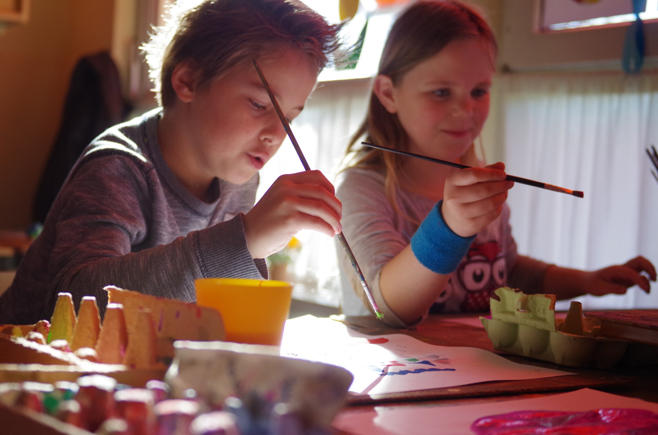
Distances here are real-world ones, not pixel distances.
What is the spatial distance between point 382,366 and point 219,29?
0.65m

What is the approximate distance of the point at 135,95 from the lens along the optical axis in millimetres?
3273

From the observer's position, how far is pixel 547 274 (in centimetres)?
133

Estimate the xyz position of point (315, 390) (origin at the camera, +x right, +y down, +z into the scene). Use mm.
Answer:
(-8, 99, 327)

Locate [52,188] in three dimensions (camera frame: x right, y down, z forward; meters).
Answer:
(-1.45, -0.15, 3.00)

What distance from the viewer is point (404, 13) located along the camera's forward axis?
51.8 inches

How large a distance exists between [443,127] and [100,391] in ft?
3.33

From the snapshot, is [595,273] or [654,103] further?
[654,103]

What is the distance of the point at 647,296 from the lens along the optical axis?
5.49ft

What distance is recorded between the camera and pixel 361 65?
229 centimetres

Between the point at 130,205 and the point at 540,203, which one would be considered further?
the point at 540,203

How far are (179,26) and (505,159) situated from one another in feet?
4.04

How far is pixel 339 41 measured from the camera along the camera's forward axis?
1.06 metres

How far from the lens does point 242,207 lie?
127cm

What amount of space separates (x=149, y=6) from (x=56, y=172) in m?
1.06

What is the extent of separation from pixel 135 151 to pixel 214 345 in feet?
2.33

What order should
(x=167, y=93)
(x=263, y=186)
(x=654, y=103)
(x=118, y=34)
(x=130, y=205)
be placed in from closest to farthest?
(x=130, y=205), (x=167, y=93), (x=654, y=103), (x=263, y=186), (x=118, y=34)

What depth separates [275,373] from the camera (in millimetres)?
341

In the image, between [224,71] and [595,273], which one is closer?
[224,71]

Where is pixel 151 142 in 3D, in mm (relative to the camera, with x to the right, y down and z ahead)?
(-327, -138, 1056)

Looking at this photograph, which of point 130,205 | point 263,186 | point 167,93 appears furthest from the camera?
point 263,186

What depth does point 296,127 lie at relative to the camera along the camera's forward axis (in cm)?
247

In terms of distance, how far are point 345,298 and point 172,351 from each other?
0.86 m
